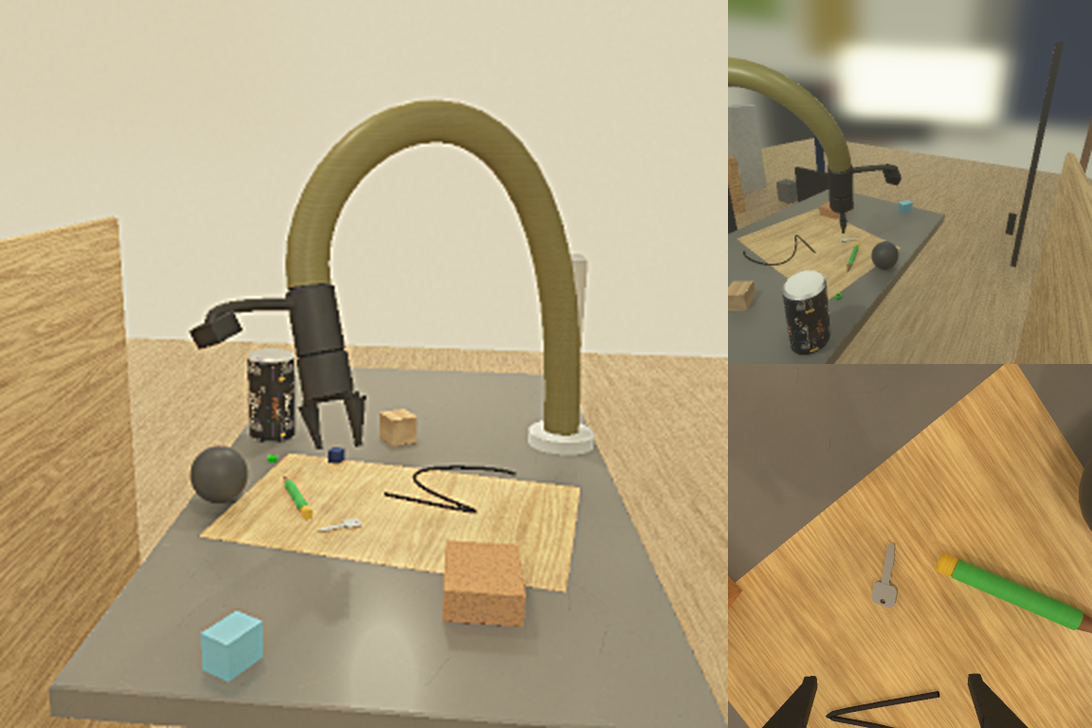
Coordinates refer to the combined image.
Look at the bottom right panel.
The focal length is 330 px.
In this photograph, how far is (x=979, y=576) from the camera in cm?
20.6

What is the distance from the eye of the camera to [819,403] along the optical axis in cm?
21.2

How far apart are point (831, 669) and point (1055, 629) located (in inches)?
7.12

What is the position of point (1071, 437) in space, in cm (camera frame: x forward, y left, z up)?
(18.1, -8.6, 5.8)

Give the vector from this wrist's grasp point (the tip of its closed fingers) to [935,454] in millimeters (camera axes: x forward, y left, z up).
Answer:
(39, -24, 122)

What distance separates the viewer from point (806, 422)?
0.218 m

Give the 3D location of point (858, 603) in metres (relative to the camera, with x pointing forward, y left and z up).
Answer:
(0.252, 0.040, -0.044)

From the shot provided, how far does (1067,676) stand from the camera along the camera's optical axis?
224mm

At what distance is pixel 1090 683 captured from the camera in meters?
0.221

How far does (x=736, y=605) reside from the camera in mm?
290

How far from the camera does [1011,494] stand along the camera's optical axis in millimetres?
198

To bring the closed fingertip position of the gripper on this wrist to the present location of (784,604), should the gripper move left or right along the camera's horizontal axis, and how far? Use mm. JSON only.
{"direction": "left", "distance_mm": 97}

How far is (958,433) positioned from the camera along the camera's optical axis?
195 millimetres

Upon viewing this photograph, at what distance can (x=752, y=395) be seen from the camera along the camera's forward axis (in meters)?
0.223

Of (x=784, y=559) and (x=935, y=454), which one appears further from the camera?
(x=784, y=559)

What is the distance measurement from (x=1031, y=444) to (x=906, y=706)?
8.53 inches

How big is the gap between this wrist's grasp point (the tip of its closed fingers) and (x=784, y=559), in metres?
0.144

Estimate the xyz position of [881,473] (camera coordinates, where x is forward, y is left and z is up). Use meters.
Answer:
(0.215, 0.019, 0.047)

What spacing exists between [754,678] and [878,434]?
0.859 feet

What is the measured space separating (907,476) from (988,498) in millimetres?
52

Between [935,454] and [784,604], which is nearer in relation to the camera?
[935,454]

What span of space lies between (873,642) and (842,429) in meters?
0.160

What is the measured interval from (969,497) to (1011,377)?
67mm
